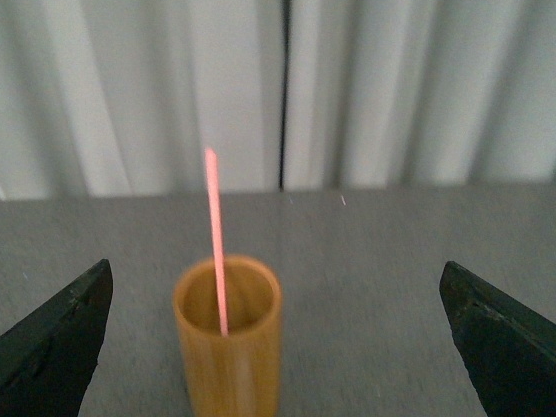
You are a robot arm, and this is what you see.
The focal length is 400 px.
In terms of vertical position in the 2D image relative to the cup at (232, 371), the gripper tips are further up.
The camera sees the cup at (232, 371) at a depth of 27.3 cm.
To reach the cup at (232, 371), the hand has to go left.
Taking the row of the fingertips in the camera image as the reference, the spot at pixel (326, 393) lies below it.
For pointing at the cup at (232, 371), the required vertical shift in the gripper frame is down.
